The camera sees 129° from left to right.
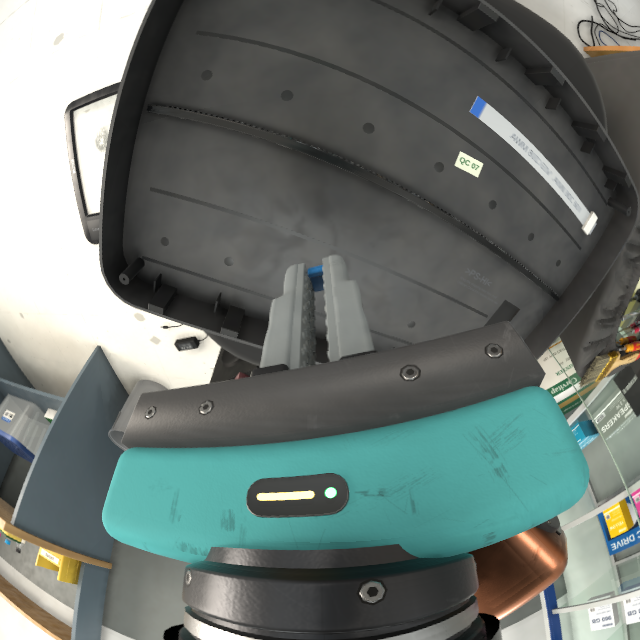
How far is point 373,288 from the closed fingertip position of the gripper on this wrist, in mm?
91

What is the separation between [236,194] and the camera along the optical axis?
7.04 inches

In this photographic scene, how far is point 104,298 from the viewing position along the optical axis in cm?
76.0

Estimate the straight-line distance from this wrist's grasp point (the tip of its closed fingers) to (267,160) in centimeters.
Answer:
9.0

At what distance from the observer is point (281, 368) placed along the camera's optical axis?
0.276 ft

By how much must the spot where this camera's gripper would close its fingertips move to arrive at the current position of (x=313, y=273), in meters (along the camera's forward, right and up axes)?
(-0.008, -0.002, 0.000)

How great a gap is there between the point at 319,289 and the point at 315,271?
0.013 meters

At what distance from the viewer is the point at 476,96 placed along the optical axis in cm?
13.1

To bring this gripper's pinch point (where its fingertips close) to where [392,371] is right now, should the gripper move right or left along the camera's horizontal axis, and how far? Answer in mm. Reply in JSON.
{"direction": "right", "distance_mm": 17}

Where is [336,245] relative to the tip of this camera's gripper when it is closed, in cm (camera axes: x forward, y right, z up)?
(5.5, 1.3, 3.2)

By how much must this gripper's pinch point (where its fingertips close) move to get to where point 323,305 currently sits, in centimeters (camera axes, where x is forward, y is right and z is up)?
(8.8, 0.4, -1.1)

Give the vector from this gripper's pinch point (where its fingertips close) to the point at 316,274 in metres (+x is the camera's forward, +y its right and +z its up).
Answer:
(-0.007, -0.001, 0.000)

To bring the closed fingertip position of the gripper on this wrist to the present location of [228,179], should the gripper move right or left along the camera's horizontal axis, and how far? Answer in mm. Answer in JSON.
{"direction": "left", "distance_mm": 62}

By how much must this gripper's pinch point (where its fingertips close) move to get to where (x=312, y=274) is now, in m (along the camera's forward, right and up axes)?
(-0.007, -0.003, 0.000)

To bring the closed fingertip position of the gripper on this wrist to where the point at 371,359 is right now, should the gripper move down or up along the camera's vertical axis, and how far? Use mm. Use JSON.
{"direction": "down", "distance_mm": 33}

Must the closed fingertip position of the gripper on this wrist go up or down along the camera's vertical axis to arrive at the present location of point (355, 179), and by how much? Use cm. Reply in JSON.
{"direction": "up", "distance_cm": 7.1}

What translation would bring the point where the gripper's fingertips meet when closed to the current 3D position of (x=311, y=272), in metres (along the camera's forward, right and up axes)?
(-0.007, -0.003, 0.001)

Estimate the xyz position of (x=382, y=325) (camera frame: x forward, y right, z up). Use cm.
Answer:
(25.4, 5.7, -0.5)
